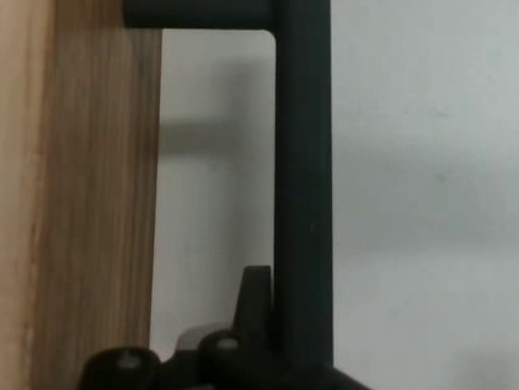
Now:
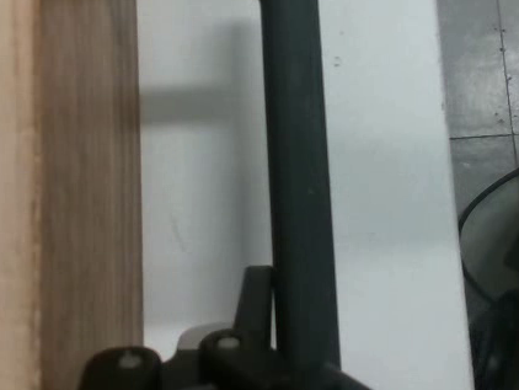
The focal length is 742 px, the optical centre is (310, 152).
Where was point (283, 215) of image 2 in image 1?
moved
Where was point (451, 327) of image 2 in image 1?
out of view
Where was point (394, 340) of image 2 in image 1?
out of view
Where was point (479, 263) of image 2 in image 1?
out of view
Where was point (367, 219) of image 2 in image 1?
out of view
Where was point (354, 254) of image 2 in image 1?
out of view
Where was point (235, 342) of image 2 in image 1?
on the gripper
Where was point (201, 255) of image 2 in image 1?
out of view
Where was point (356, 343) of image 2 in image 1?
out of view
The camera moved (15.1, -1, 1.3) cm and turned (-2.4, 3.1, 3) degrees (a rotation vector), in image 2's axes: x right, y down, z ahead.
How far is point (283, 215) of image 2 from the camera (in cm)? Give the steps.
Match in image 1: it moved, so can't triangulate
Estimated depth: about 16.0 cm
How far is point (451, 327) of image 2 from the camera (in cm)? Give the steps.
Match in image 1: out of view, so can't triangulate
Estimated depth: about 25.1 cm
